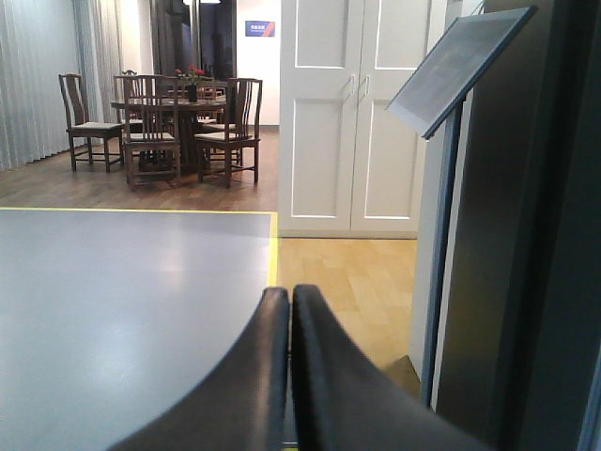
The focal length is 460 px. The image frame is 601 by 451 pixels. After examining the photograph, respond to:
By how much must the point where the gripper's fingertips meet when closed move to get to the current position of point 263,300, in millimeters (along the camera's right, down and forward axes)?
(-6, -9, -14)

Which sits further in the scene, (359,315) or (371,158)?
(371,158)

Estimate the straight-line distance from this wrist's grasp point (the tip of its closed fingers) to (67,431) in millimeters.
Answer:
1541

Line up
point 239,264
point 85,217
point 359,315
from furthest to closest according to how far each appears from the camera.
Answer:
point 85,217, point 239,264, point 359,315

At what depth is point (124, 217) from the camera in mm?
3262

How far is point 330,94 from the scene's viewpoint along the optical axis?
2523mm

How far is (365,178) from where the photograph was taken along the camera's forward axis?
2644mm

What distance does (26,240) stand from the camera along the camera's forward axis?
9.487ft

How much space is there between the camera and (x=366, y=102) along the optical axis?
2.531m

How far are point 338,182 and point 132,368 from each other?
150.1cm

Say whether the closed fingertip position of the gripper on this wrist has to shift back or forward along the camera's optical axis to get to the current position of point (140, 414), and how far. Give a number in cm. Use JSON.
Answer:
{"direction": "forward", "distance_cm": 133.4}

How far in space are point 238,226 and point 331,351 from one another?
2.924 meters

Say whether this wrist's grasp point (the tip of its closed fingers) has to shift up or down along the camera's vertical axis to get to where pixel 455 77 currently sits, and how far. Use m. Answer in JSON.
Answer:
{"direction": "up", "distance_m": 0.225}

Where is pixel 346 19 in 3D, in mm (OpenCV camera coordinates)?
(297, -987, 2397)

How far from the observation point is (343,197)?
2673 millimetres

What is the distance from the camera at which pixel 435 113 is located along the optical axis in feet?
2.229

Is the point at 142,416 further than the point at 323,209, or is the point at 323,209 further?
the point at 323,209

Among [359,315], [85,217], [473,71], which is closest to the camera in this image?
[473,71]

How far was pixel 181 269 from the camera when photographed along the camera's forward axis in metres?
2.439

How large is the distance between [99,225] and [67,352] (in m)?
1.511

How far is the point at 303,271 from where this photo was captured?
7.627ft

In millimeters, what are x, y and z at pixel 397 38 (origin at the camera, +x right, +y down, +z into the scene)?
(573, -900, 2427)

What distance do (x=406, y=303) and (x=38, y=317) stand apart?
159.4cm

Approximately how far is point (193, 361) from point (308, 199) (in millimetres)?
1255

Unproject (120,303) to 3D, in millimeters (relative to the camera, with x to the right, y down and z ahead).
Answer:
(-761, 431, 2094)

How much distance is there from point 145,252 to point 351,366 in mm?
2732

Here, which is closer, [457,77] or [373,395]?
[373,395]
